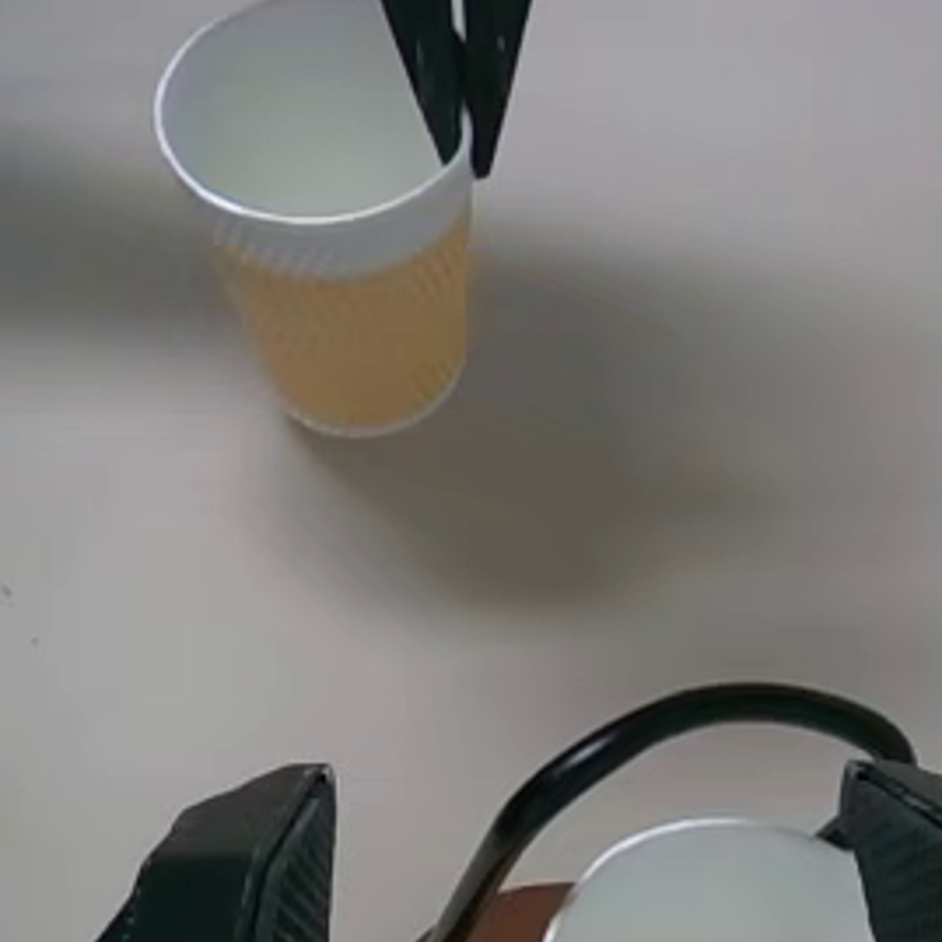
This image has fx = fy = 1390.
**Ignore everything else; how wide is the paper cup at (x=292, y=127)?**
About 6 cm

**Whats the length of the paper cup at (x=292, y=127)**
About 11 cm

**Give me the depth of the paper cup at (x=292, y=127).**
About 33 cm

